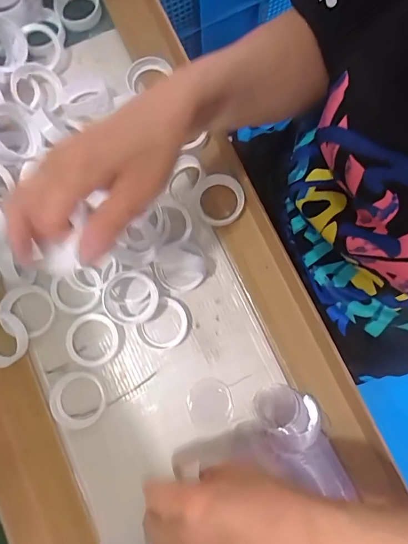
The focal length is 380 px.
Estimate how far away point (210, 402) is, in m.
0.388
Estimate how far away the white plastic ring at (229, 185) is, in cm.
40.7
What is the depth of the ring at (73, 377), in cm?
38.2
